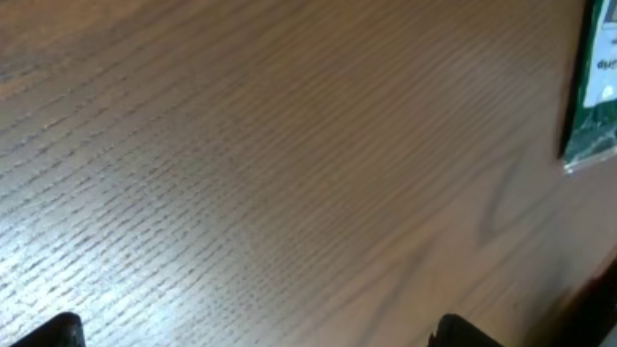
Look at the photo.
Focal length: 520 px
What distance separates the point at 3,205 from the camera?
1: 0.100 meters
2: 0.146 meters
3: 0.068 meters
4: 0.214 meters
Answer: 2: 0.146 meters
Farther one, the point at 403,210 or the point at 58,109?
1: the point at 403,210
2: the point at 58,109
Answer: 1: the point at 403,210
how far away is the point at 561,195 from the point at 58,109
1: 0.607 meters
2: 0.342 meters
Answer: 2: 0.342 meters
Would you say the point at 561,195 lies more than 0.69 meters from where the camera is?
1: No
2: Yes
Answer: 1: No
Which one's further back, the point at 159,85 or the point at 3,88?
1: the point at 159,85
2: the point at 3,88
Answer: 1: the point at 159,85
